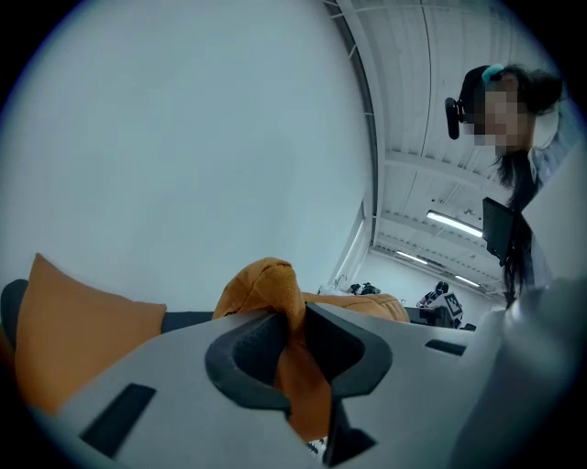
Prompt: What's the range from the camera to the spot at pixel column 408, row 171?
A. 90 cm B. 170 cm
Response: B

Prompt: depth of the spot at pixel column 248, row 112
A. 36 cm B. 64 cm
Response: A

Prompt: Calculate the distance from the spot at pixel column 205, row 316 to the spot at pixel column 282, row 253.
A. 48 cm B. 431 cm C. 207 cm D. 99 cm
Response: A

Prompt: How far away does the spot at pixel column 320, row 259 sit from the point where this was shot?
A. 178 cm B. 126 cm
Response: B

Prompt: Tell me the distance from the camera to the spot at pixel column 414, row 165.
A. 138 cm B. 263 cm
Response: A

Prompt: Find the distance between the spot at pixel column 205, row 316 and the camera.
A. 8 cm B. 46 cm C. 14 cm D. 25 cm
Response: B

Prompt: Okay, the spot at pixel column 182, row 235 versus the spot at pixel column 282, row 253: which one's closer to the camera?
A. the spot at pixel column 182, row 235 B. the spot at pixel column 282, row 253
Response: A

